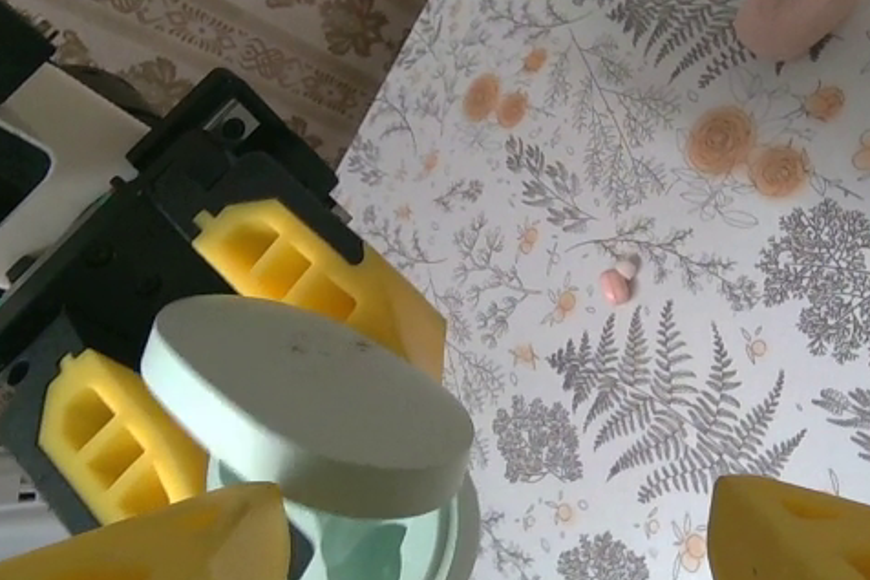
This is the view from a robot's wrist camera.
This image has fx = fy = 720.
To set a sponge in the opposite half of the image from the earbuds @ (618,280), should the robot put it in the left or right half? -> Left
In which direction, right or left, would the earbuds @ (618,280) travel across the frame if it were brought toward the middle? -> Left
